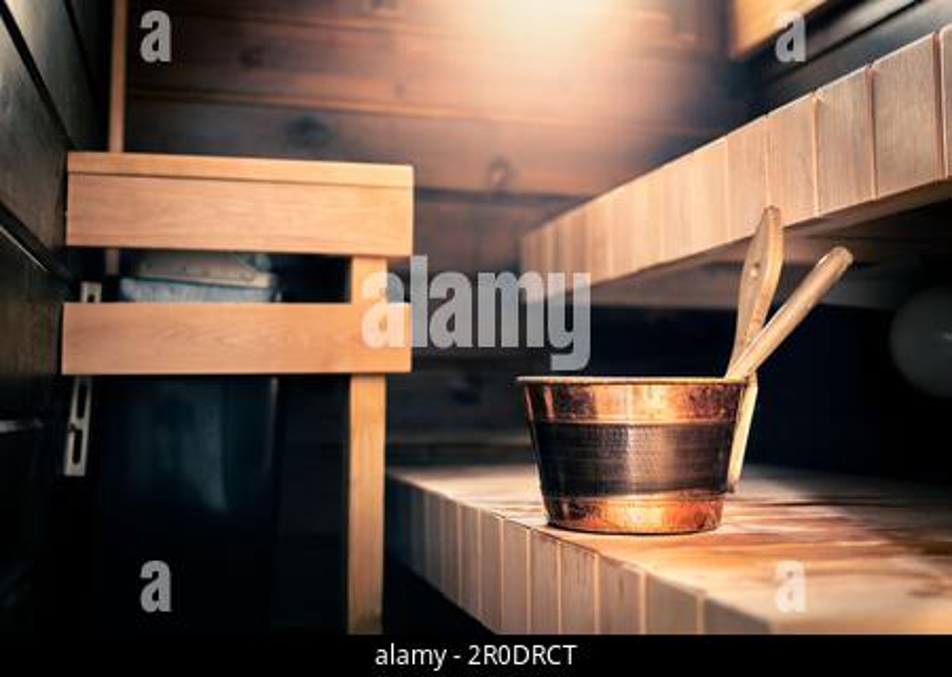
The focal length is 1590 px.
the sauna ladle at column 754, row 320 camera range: 1.91 m
